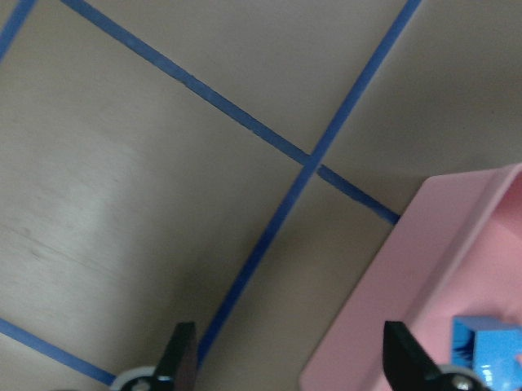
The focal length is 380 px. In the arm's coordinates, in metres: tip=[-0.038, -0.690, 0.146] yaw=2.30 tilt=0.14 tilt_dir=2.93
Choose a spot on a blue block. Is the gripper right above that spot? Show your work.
Blue block: at (486, 346)
Going straight down, the gripper lands at: (259, 262)
Error right in the image: about 0.170 m
Error up in the image: about -0.065 m
Image right, in the arm's axes = (cos(yaw), sin(yaw)) = (cos(2.30), sin(2.30)) = (-0.666, 0.746)
Image up, in the arm's axes = (-sin(yaw), cos(yaw)) = (-0.746, -0.666)
Move = error right * image right + error up * image up = 0.170 * (-0.666, 0.746) + (-0.065) * (-0.746, -0.666) = (-0.065, 0.170) m
Goal = tip + move = (-0.038, -0.690) + (-0.065, 0.170) = (-0.103, -0.520) m
Length of the move = sqrt((-0.065)^2 + 0.170^2) = 0.182 m
Lined up (within 0.02 m)? 0.182 >= 0.02, so no
